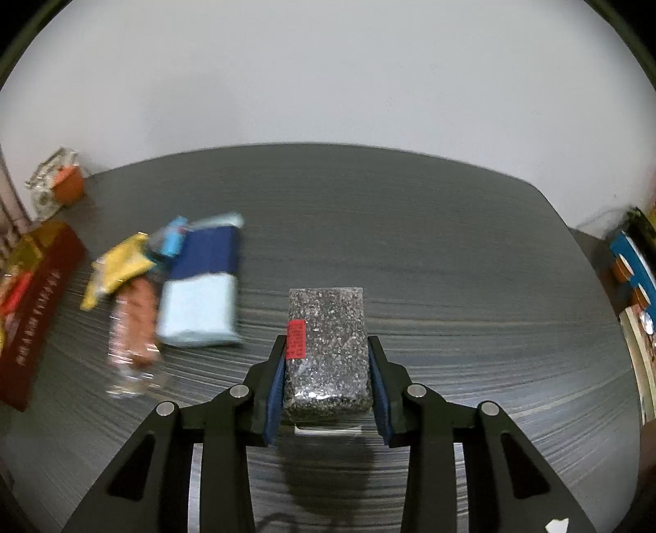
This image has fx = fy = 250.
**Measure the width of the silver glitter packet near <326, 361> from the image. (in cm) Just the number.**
3.5

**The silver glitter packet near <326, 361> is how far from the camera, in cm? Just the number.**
10.1

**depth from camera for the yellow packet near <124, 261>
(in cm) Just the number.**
16.8

